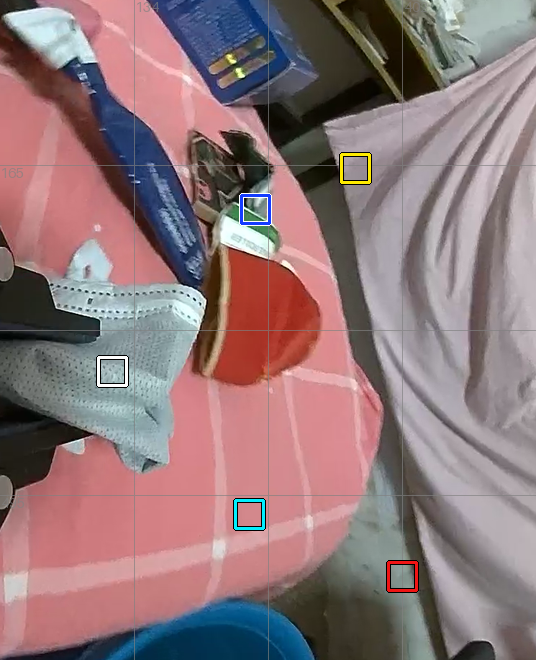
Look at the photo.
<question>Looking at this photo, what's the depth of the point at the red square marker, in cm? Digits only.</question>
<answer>95.5</answer>
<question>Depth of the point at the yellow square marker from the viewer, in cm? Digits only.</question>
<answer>128.1</answer>
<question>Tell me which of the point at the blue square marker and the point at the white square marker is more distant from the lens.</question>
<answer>point at the blue square marker</answer>
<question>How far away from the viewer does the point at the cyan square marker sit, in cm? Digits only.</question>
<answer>21.1</answer>
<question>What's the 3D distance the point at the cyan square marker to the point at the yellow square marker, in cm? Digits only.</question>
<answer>125.3</answer>
